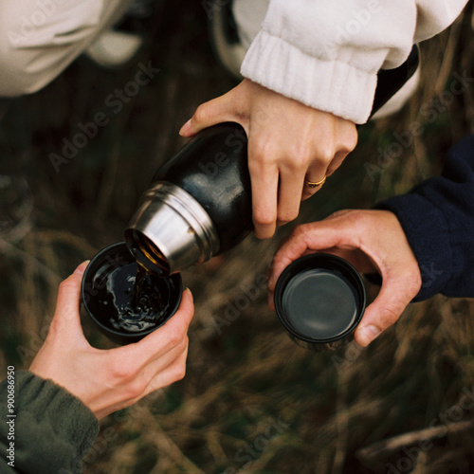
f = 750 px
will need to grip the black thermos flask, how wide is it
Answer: 76 millimeters
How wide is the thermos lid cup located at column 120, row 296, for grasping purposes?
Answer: 74 millimeters
